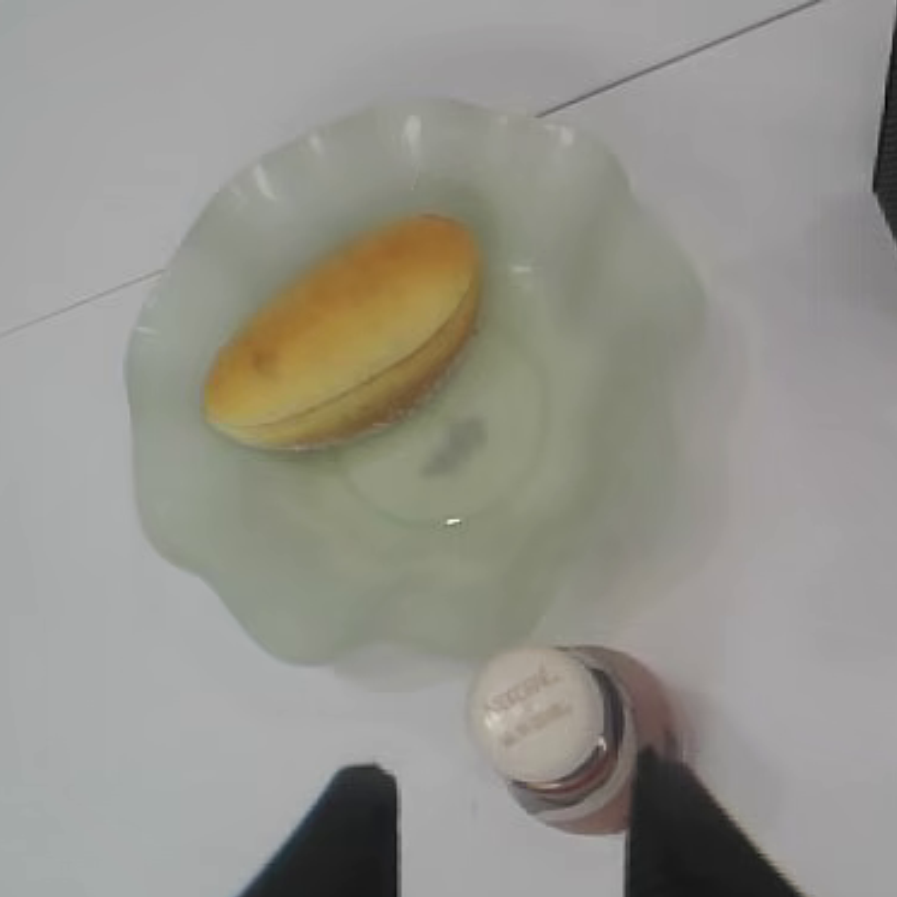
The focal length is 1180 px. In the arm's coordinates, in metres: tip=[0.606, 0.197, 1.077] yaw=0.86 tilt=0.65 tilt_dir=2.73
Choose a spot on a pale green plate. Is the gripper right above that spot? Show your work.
Pale green plate: pixel (251, 542)
Spot straight below the gripper: (693, 845)
Offset right in the picture ~ -0.159 m
Offset up in the picture ~ 0.110 m
Picture right, in the arm's axes = (cos(yaw), sin(yaw)) = (cos(0.86), sin(0.86)) = (0.652, 0.758)
Picture up, in the arm's axes = (-sin(yaw), cos(yaw)) = (-0.758, 0.652)
Move = offset right * picture right + offset up * picture up = -0.159 * (0.652, 0.758) + 0.110 * (-0.758, 0.652) = (-0.187, -0.049) m
Goal = tip + move = (0.606, 0.197) + (-0.187, -0.049) = (0.419, 0.148) m
Distance to move = sqrt((-0.187)**2 + (-0.049)**2) = 0.193 m
Lined up (within 0.02 m)? 0.193 >= 0.02, so no
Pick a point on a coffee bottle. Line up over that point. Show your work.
Coffee bottle: pixel (554, 729)
Spot straight below the gripper: (693, 845)
Offset right in the picture ~ -0.021 m
Offset up in the picture ~ 0.026 m
Picture right, in the arm's axes = (cos(yaw), sin(yaw)) = (cos(0.86), sin(0.86)) = (0.652, 0.758)
Picture up, in the arm's axes = (-sin(yaw), cos(yaw)) = (-0.758, 0.652)
Move = offset right * picture right + offset up * picture up = -0.021 * (0.652, 0.758) + 0.026 * (-0.758, 0.652) = (-0.033, 0.001) m
Goal = tip + move = (0.606, 0.197) + (-0.033, 0.001) = (0.573, 0.198) m
Distance to move = sqrt((-0.033)**2 + 0.001**2) = 0.033 m
Lined up before the move (within 0.02 m)? 0.033 >= 0.02, so no
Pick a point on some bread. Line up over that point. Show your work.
Bread: pixel (347, 328)
Spot straight below the gripper: (693, 845)
Offset right in the picture ~ -0.113 m
Offset up in the picture ~ 0.181 m
Picture right, in the arm's axes = (cos(yaw), sin(yaw)) = (cos(0.86), sin(0.86)) = (0.652, 0.758)
Picture up, in the arm's axes = (-sin(yaw), cos(yaw)) = (-0.758, 0.652)
Move = offset right * picture right + offset up * picture up = -0.113 * (0.652, 0.758) + 0.181 * (-0.758, 0.652) = (-0.211, 0.032) m
Goal = tip + move = (0.606, 0.197) + (-0.211, 0.032) = (0.395, 0.229) m
Distance to move = sqrt((-0.211)**2 + 0.032**2) = 0.213 m
Lined up before the move (within 0.02 m)? 0.213 >= 0.02, so no
